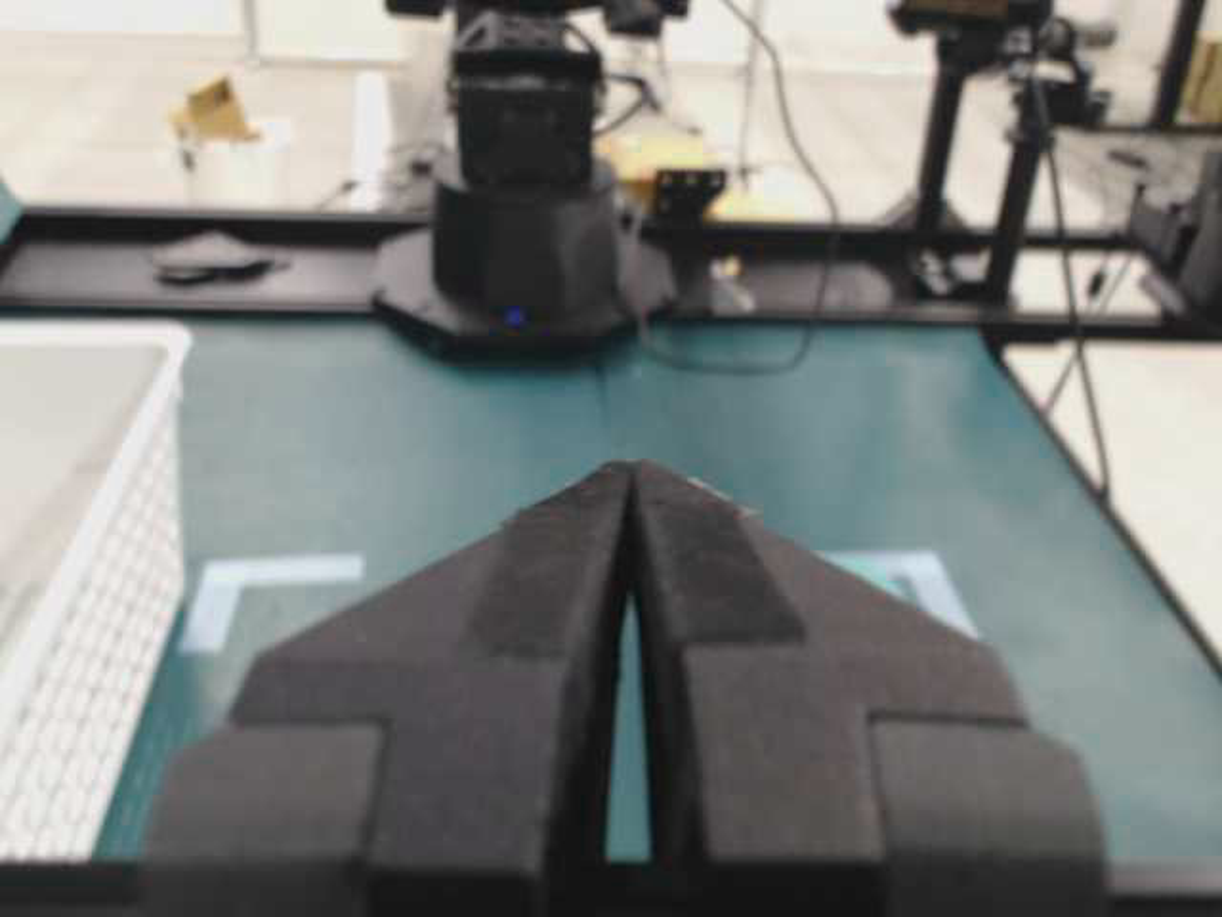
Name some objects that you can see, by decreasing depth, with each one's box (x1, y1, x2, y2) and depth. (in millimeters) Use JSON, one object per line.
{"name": "yellow object", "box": [1182, 36, 1222, 124], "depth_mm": 3746}
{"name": "yellow object", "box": [170, 76, 260, 141], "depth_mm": 2387}
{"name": "white plastic basket", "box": [179, 118, 294, 210], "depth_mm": 2353}
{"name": "white plastic basket", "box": [0, 323, 189, 860], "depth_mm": 393}

